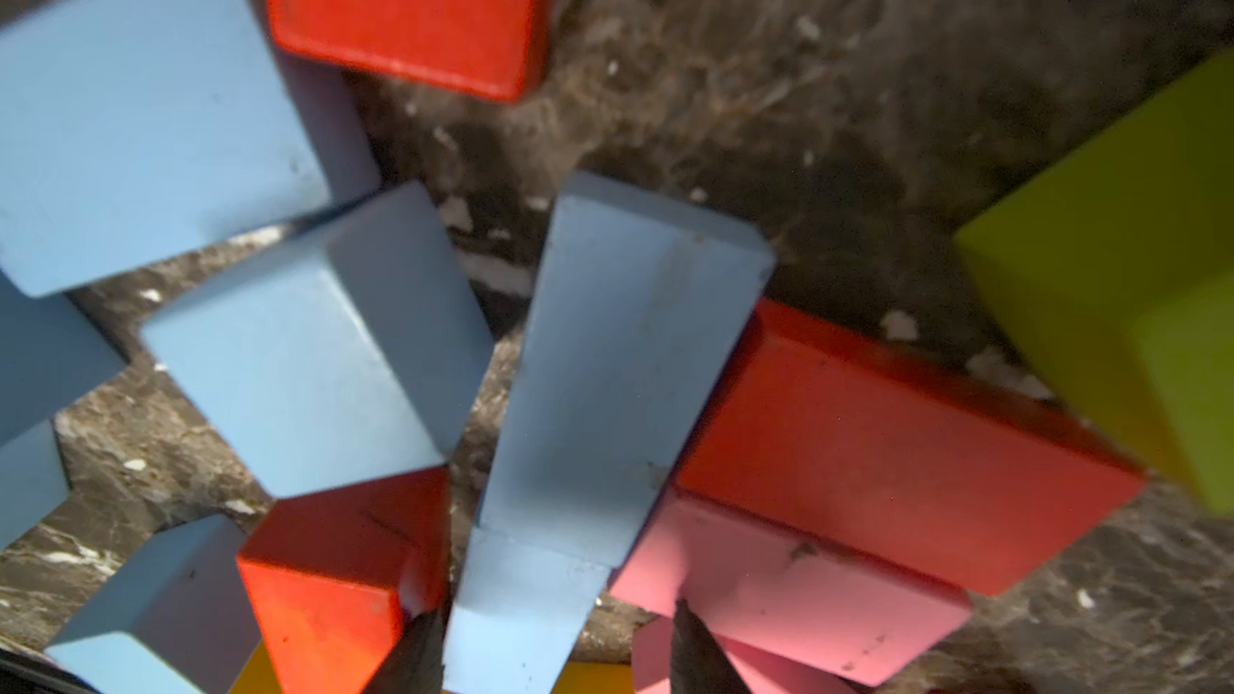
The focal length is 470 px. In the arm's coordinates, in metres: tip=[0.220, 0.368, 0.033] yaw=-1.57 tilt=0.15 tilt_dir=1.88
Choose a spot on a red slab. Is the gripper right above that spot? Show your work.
Red slab: pixel (890, 443)
Where the gripper would land: (557, 604)
Error right in the image ≈ 0.048 m
Error up in the image ≈ 0.048 m
Image right, in the arm's axes = (cos(yaw), sin(yaw)) = (cos(-1.57), sin(-1.57)) = (0.001, -1.000)
Image up, in the arm's axes = (-sin(yaw), cos(yaw)) = (1.000, 0.001)
Move = error right · image right + error up · image up = 0.048 · (0.001, -1.000) + 0.048 · (1.000, 0.001) = (0.048, -0.048) m
New position = tip + move = (0.220, 0.368) + (0.048, -0.048) = (0.268, 0.320) m
Distance to move = √(0.048² + (-0.048)²) = 0.068 m
Lined up (within 0.02 m)? 0.068 ≥ 0.02, so no
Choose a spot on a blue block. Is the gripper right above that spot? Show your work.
Blue block: pixel (524, 626)
Where the gripper would land: (557, 604)
Error right in the image ≈ -0.008 m
Error up in the image ≈ -0.009 m
Image right, in the arm's axes = (cos(yaw), sin(yaw)) = (cos(-1.57), sin(-1.57)) = (0.001, -1.000)
Image up, in the arm's axes = (-sin(yaw), cos(yaw)) = (1.000, 0.001)
Move = error right · image right + error up · image up = -0.008 · (0.001, -1.000) + (-0.009) · (1.000, 0.001) = (-0.009, 0.008) m
New position = tip + move = (0.220, 0.368) + (-0.009, 0.008) = (0.211, 0.376) m
Distance to move = √((-0.009)² + 0.008²) = 0.012 m
Lined up (within 0.02 m)? 0.012 < 0.02, so yes
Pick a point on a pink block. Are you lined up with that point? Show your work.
Pink block: pixel (788, 589)
Where the gripper would land: (557, 604)
Error right in the image ≈ 0.042 m
Error up in the image ≈ 0.014 m
Image right, in the arm's axes = (cos(yaw), sin(yaw)) = (cos(-1.57), sin(-1.57)) = (0.001, -1.000)
Image up, in the arm's axes = (-sin(yaw), cos(yaw)) = (1.000, 0.001)
Move = error right · image right + error up · image up = 0.042 · (0.001, -1.000) + 0.014 · (1.000, 0.001) = (0.014, -0.042) m
New position = tip + move = (0.220, 0.368) + (0.014, -0.042) = (0.234, 0.326) m
Distance to move = √(0.014² + (-0.042)²) = 0.044 m
Lined up (within 0.02 m)? 0.044 ≥ 0.02, so no
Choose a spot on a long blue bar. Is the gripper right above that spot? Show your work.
Long blue bar: pixel (612, 369)
Where the gripper would land: (557, 604)
Error right in the image ≈ 0.008 m
Error up in the image ≈ 0.056 m
Image right, in the arm's axes = (cos(yaw), sin(yaw)) = (cos(-1.57), sin(-1.57)) = (0.001, -1.000)
Image up, in the arm's axes = (-sin(yaw), cos(yaw)) = (1.000, 0.001)
Move = error right · image right + error up · image up = 0.008 · (0.001, -1.000) + 0.056 · (1.000, 0.001) = (0.056, -0.008) m
New position = tip + move = (0.220, 0.368) + (0.056, -0.008) = (0.276, 0.360) m
Distance to move = √(0.056² + (-0.008)²) = 0.057 m
Lined up (within 0.02 m)? 0.057 ≥ 0.02, so no
